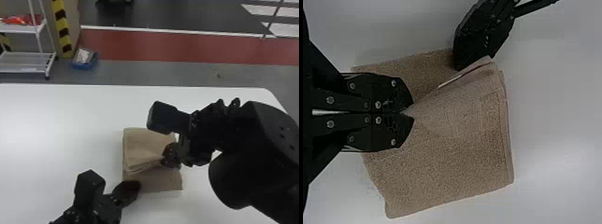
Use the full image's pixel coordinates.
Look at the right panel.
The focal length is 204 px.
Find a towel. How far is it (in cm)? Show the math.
Location: (453, 159)
Edge pixels: (420, 54), (450, 202)
Apparent size = sqrt((450 - 420)**2 + (202 - 54)**2) = 151 px
True size ~ 20.9 cm
Depth = focal length * true size / apparent size = 204 * 20.9 / 151 = 28.2 cm
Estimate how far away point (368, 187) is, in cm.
28.9
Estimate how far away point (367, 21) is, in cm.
24.4
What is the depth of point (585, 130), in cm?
36.3
